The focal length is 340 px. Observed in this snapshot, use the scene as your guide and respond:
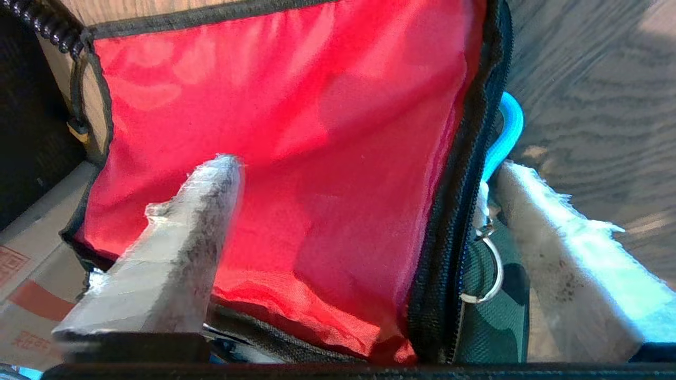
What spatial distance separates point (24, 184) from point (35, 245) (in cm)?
7.9

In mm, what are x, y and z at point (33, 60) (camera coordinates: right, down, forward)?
(-233, -99, 260)

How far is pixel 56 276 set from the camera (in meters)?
0.364

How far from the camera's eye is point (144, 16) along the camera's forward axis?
8.81 inches

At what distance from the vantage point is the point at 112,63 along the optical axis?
0.251 metres

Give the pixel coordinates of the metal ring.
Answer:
(489, 264)

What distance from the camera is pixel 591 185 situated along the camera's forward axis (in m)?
0.229

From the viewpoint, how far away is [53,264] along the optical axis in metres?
0.365

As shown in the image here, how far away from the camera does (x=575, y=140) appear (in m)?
0.210

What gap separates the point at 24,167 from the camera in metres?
0.305

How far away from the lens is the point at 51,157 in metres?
0.330

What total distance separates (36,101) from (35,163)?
0.218 feet

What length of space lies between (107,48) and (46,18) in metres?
0.040

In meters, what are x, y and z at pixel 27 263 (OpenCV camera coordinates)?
(-0.323, 0.075, 0.352)

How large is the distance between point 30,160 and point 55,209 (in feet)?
0.263
